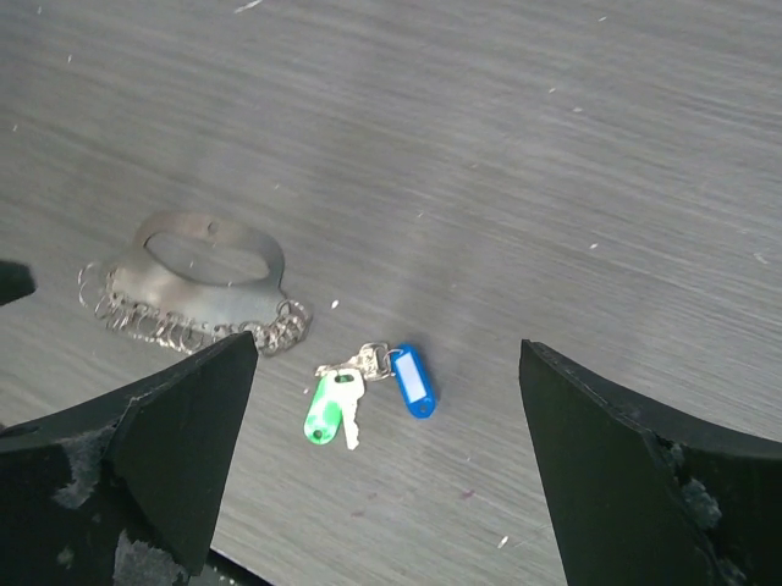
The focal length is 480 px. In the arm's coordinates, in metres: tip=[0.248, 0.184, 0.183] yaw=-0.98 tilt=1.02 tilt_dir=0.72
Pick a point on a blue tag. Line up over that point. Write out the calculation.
Blue tag: pixel (419, 397)
Spot straight below the gripper: (440, 352)
Gap right in the picture ~ -0.012 m
Gap up in the picture ~ -0.027 m
Picture right, in the arm's axes = (cos(yaw), sin(yaw)) = (cos(-0.98), sin(-0.98)) = (0.557, -0.830)
Picture up, in the arm's axes = (-sin(yaw), cos(yaw)) = (0.830, 0.557)
Move = gap right * picture right + gap up * picture up = -0.012 * (0.557, -0.830) + (-0.027) * (0.830, 0.557) = (-0.029, -0.005) m
Goal = tip + move = (0.248, 0.184) + (-0.029, -0.005) = (0.219, 0.179) m
Distance to move = sqrt((-0.029)**2 + (-0.005)**2) = 0.029 m
Lined up already (within 0.02 m)? 0.029 >= 0.02, so no
